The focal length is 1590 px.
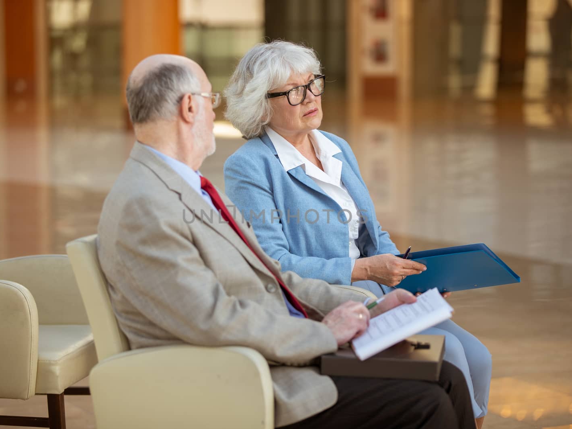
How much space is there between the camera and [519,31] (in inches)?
2121

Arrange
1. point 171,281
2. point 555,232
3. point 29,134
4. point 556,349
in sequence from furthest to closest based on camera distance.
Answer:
point 29,134 > point 555,232 > point 556,349 > point 171,281

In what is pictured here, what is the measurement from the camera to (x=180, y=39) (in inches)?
1272

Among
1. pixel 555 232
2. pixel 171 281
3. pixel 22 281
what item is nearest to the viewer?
pixel 171 281

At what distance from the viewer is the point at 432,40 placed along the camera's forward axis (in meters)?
52.4

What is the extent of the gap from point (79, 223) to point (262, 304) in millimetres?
10196

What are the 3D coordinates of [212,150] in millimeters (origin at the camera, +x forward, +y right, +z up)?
(4830, -225, 194)

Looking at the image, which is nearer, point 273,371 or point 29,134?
point 273,371

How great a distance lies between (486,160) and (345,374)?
709 inches

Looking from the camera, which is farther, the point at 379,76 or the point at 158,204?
the point at 379,76

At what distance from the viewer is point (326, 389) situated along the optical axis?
4.31m

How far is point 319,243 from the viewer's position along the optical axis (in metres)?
6.06

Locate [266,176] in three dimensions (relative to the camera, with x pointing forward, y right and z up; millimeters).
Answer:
(6054, -73, 145)

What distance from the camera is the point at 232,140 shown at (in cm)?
2662

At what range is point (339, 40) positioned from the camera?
60.0 meters

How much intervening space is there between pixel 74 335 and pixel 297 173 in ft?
3.49

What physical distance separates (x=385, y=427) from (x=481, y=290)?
6261 millimetres

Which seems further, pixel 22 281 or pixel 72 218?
pixel 72 218

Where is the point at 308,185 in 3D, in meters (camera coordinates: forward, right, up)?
(6.05, 0.08, 0.11)

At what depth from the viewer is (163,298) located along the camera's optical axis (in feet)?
13.7

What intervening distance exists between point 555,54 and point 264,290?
50579 millimetres

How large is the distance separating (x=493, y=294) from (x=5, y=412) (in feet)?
14.3

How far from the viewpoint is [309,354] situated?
438 cm
